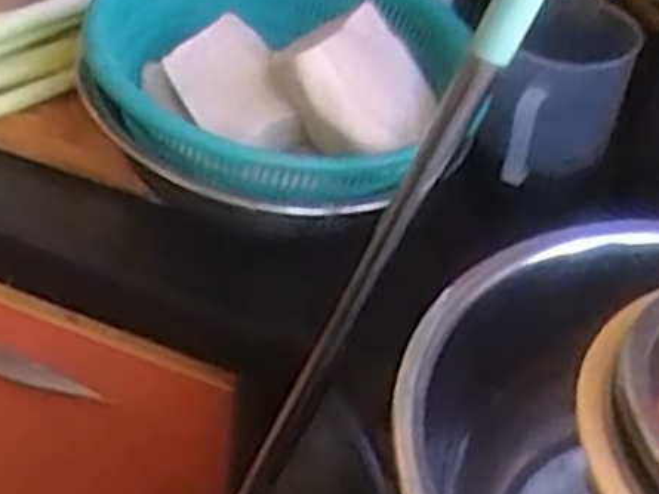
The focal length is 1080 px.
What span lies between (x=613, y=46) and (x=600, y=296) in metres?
0.26

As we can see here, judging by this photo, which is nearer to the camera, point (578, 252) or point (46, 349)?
point (578, 252)

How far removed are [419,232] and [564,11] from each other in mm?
213

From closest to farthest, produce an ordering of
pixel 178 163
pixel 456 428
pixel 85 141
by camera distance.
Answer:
1. pixel 456 428
2. pixel 178 163
3. pixel 85 141

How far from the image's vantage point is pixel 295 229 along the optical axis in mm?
793

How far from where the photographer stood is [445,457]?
0.62 m

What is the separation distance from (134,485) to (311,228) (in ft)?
1.02

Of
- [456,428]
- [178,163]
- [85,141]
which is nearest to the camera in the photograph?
[456,428]

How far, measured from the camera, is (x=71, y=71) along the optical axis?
86.8cm

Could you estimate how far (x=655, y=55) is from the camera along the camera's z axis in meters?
0.97

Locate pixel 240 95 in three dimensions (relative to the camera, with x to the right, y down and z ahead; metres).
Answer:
(-0.065, -0.111, 0.782)

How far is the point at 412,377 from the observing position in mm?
585

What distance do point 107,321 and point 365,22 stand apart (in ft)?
1.06

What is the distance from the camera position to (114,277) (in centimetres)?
84.4

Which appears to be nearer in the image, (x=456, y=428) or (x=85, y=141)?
(x=456, y=428)

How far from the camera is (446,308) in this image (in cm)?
62.6

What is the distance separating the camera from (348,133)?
75.2 cm

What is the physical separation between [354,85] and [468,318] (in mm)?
219

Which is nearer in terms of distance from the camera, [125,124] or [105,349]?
[125,124]

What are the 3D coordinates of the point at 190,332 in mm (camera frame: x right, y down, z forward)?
(-111, 68, 854)

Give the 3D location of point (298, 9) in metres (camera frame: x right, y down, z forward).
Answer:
(-0.027, -0.203, 0.915)

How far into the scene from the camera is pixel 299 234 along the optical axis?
79.2cm

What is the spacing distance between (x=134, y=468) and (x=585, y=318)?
0.45 m
